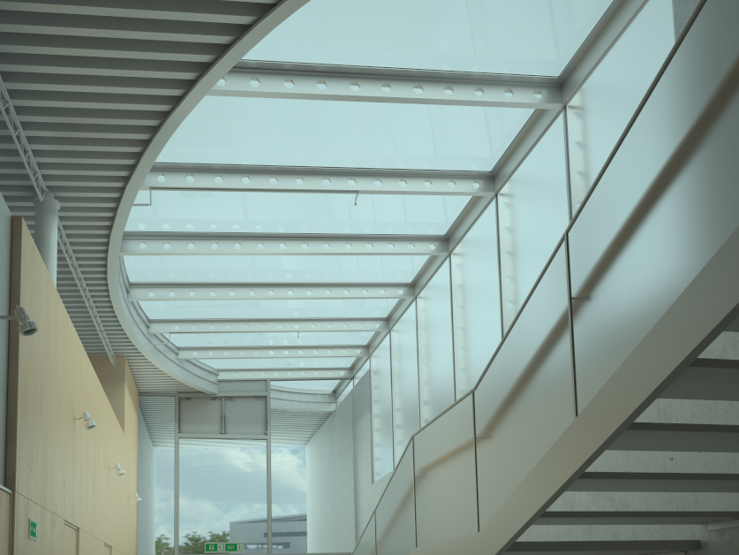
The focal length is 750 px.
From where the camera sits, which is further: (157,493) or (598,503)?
(157,493)

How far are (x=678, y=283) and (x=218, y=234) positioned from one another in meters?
8.00

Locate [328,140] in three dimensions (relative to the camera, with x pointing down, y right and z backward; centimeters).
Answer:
(-135, -44, -867)

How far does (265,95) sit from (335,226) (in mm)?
3290

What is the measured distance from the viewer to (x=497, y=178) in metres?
9.60

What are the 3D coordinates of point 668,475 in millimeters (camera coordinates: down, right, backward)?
(1038, 1638, -3995)

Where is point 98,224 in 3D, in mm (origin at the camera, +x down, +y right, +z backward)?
(-541, -2976, -8774)

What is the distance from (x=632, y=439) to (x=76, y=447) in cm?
612

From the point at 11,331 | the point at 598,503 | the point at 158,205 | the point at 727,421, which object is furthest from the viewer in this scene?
the point at 158,205

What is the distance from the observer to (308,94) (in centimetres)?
749

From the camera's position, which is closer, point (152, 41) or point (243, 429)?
point (152, 41)

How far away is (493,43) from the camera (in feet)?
24.7

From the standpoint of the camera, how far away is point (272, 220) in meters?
10.2

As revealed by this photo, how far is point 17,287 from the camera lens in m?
5.74

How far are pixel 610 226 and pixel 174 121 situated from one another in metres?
4.49

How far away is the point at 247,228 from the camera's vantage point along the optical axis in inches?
408

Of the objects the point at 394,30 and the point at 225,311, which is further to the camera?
the point at 225,311

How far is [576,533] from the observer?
658 centimetres

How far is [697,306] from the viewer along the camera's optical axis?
296 cm

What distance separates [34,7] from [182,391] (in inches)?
451

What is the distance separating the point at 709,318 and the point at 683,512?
212cm

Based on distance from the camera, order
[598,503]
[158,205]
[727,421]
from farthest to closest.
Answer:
[158,205] → [598,503] → [727,421]

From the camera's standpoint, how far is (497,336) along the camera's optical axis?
911cm
